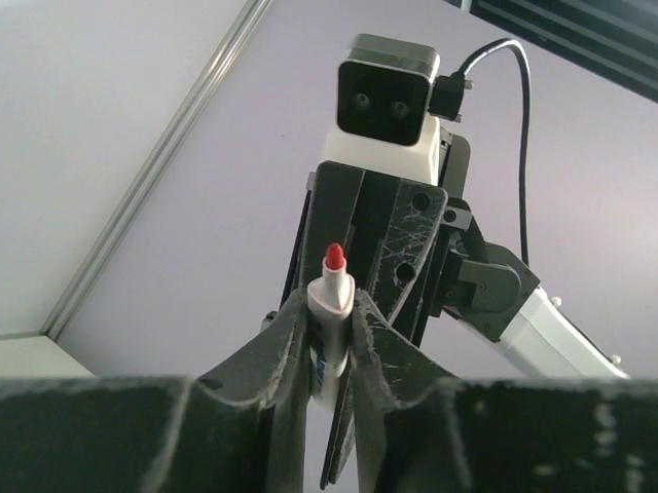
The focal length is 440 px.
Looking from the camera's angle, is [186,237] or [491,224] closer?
[491,224]

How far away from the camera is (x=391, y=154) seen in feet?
0.703

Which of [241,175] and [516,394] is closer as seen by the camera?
[516,394]

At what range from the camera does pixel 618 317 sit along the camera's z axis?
27.54 inches

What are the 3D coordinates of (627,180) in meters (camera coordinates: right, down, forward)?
(0.494, -0.110, 0.718)

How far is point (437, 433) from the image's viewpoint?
0.037 m

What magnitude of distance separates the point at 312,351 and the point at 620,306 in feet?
2.452

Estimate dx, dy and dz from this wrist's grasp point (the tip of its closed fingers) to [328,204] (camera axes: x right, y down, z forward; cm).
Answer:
(-0.1, -3.7, 4.4)

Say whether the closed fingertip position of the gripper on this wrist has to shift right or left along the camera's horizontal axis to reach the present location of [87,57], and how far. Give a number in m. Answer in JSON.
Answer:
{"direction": "left", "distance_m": 0.343}

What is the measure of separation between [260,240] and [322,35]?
411mm

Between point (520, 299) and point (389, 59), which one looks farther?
point (520, 299)

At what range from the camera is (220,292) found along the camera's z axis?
2.706ft

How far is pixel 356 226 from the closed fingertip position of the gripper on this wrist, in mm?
53

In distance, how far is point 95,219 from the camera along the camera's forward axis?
2.657ft

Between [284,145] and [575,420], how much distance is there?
0.835m

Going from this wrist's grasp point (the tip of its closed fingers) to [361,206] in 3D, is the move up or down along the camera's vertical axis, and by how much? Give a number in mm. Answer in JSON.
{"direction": "up", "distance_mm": 36}

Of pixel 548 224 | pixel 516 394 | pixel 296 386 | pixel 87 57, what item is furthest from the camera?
pixel 548 224

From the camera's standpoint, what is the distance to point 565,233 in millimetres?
726

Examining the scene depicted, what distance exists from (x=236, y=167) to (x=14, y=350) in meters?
0.486

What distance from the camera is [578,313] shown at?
71.0 cm

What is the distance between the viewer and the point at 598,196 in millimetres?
724

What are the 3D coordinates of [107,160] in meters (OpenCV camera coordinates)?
(-0.381, -0.148, 0.761)

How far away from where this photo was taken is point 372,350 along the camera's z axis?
3.66 inches

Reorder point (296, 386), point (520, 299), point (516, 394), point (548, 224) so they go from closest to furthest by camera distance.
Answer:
point (516, 394)
point (296, 386)
point (520, 299)
point (548, 224)

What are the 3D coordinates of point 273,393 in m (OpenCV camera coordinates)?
(-0.009, 0.023, 0.069)

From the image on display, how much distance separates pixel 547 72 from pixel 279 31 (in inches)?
19.72

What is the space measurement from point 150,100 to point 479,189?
59.3cm
